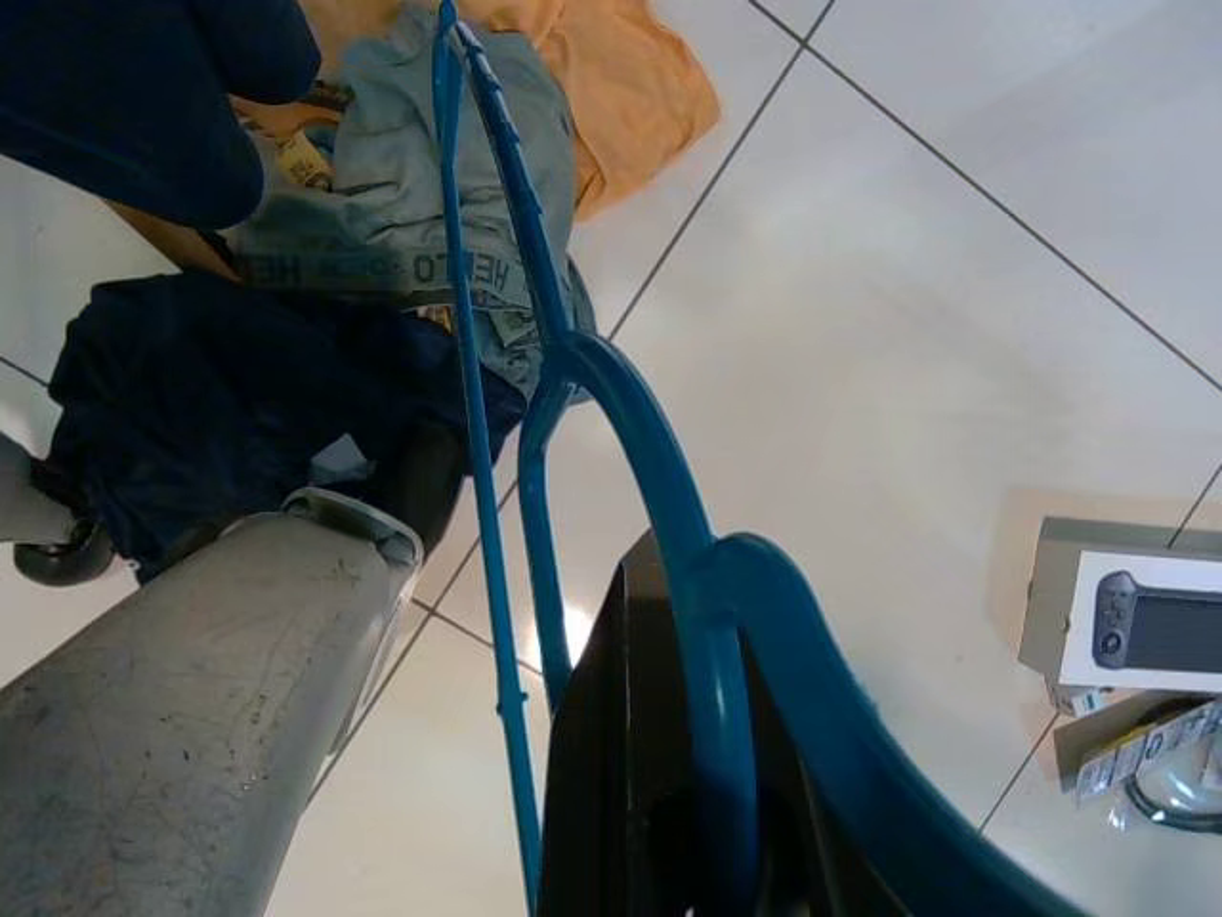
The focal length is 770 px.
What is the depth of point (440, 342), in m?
0.575
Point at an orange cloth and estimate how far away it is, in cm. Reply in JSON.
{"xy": [642, 100], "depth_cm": 62.4}
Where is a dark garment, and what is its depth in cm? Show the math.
Position in the image: (201, 386)
Edges: (52, 464), (393, 311)
Apparent size = √((393 - 52)² + (464 - 311)²) = 374 px
Actual size ≈ 26.5 cm
Depth = focal length × actual size / apparent size = 770 × 26.5 / 374 = 54.6 cm
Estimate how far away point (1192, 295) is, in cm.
73.3
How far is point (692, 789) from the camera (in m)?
0.065
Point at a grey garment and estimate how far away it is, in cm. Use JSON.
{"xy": [371, 234], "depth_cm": 56.3}
